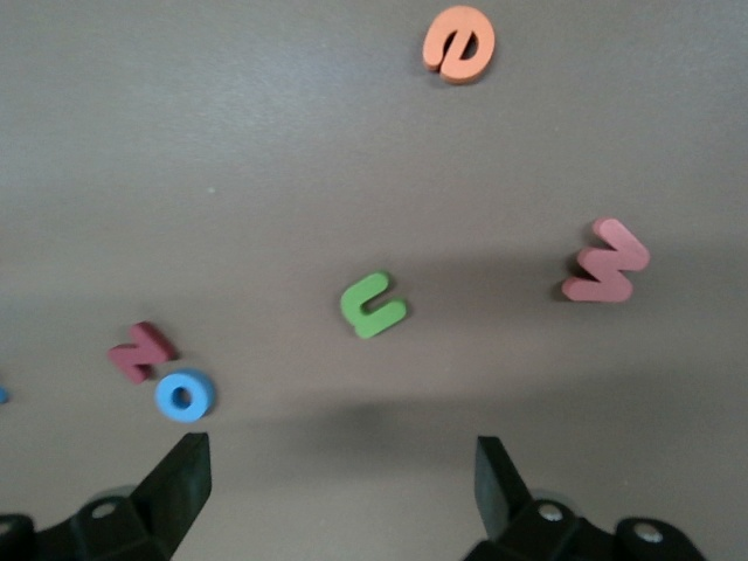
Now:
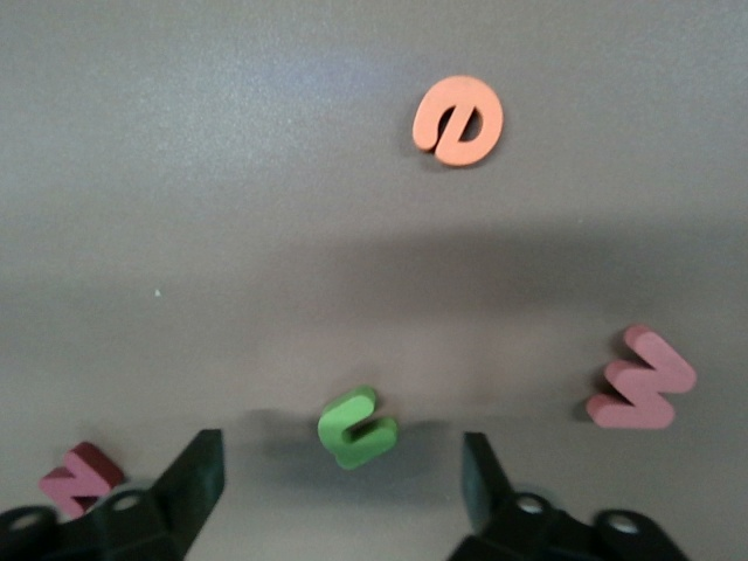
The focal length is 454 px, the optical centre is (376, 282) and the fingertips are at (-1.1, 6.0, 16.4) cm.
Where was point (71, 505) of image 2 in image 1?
[133, 372]
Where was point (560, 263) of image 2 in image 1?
[540, 165]
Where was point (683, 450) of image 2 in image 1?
[640, 323]
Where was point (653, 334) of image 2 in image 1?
[615, 221]
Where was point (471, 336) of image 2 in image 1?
[468, 227]
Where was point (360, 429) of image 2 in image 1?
[376, 305]
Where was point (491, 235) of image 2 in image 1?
[485, 141]
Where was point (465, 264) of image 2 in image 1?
[464, 166]
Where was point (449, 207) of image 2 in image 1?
[451, 117]
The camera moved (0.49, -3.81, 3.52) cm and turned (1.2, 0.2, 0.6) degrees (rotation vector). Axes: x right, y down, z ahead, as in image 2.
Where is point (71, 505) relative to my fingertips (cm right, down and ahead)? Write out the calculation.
In image 1: (133, 372)
Lens distortion: small
Corrected for the turn = (133, 372) rotated by (-1.2, -0.2, -0.6) degrees = (131, 385)
Shift in y = 385 - 505 = -120 px
Pixels from centre = 385 - 282 = 103 px
Depth = (focal length * move down - pixels from centre * move ahead) / shift = (454 * (-3.81) - 103 * 3.52) / (-120) = (-1729.74 - 362.56) / (-120) = -2092.3 / (-120) = 17.4 cm
Right of the camera ~ -11.8 cm
Down from the camera ~ 8.7 cm
From the fingertips = (right, down, depth) - fingertips = (-11.8, 8.7, 17.4) - (-1.1, 6.0, 16.4) = (-10.7, 2.7, 1.0) cm
Between the fingers? no
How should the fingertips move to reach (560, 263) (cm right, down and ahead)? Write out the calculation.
In image 1: (540, 165)
Lens distortion: small
Corrected for the turn = (540, 165) rotated by (-1.2, -0.2, -0.6) degrees = (536, 174)
Shift in y = 174 - 263 = -89 px
Pixels from centre = 174 - 282 = -108 px
Depth = (focal length * move down - pixels from centre * move ahead) / shift = (454 * (-3.81) - (-108) * 3.52) / (-89) = (-1729.74 - (-380.16)) / (-89) = -1349.58 / (-89) = 15.2 cm
Right of the camera = (x - centre x) * depth / focal length = (560 - 376) * 15.2 / 454 = 6.2 cm
Down from the camera = (y - centre y) * depth / focal length = (263 - 282) * 15.2 / 454 = -0.6 cm
From the fingertips = (right, down, depth) - fingertips = (6.2, -0.6, 15.2) - (-1.1, 6.0, 16.4) = (7.3, -6.6, -1.2) cm
Between the fingers? no
